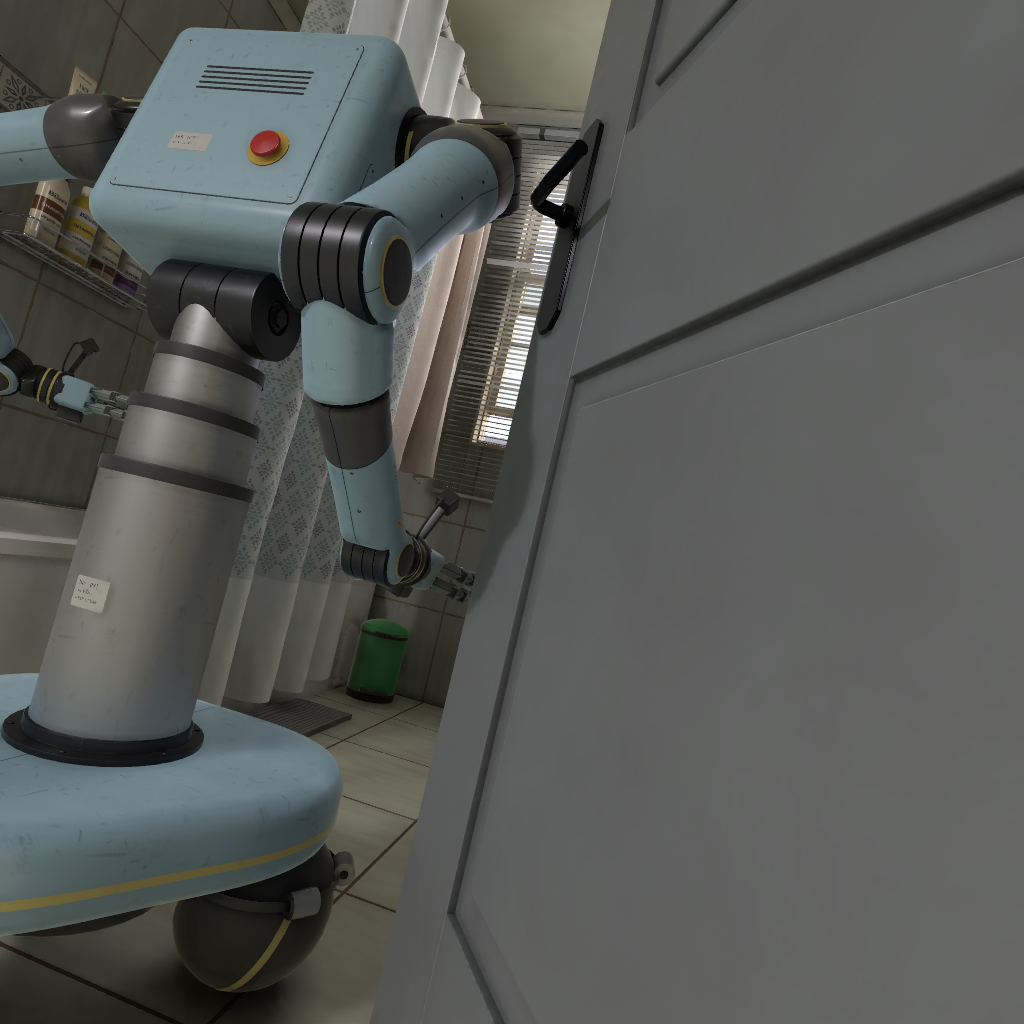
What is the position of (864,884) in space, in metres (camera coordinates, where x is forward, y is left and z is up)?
(0.243, -0.133, -0.140)

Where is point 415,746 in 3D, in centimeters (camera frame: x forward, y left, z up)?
(180.2, 26.9, -65.4)

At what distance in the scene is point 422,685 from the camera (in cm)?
234.9

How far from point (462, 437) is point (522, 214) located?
0.915m

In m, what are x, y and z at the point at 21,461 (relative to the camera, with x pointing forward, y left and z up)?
(1.732, 1.316, 0.135)

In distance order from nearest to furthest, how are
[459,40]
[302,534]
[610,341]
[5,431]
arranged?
[610,341]
[302,534]
[5,431]
[459,40]

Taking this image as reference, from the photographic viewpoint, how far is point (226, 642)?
1.345 meters

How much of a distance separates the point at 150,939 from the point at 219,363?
70.4 centimetres

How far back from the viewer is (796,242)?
36.9 centimetres

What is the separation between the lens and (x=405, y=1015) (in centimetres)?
62.7

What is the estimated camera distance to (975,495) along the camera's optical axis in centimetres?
24.1

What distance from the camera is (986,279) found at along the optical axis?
0.258 meters

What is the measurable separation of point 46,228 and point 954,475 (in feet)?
6.448

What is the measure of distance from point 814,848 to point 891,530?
135 millimetres

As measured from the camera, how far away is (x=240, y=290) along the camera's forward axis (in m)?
0.712

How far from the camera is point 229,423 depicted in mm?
718

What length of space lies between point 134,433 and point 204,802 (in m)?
0.387

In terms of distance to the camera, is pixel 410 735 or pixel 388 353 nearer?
pixel 388 353

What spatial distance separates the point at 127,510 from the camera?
67.1cm

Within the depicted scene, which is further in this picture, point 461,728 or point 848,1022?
point 461,728

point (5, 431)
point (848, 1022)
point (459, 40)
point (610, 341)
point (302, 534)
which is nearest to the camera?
point (848, 1022)

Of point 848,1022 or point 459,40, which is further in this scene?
point 459,40

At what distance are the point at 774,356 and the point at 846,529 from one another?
12.2 cm
